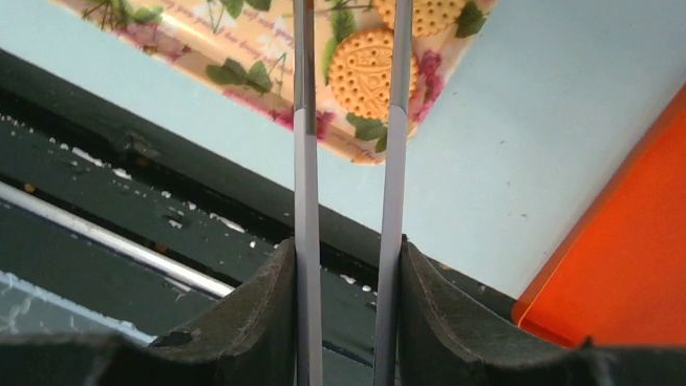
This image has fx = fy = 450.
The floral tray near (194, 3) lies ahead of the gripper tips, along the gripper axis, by 0.15 metres.
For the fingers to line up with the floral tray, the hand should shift 0.08 metres to the left.
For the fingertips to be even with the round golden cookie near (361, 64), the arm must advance 0.13 metres.
